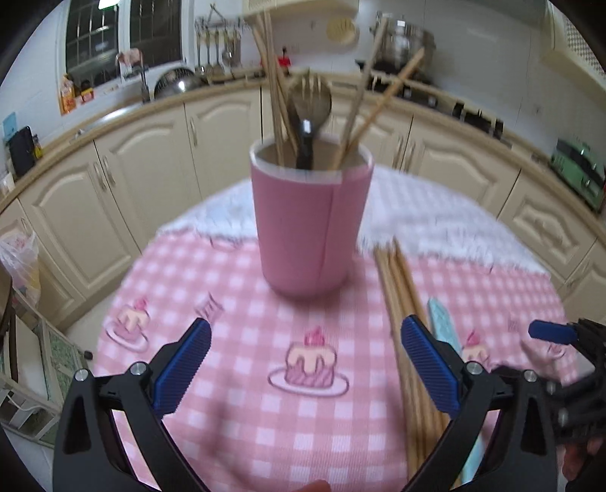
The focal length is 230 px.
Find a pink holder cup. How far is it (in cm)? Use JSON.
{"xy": [308, 214], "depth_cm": 13.0}
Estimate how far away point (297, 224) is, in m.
0.136
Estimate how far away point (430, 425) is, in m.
0.109
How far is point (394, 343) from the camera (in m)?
0.162
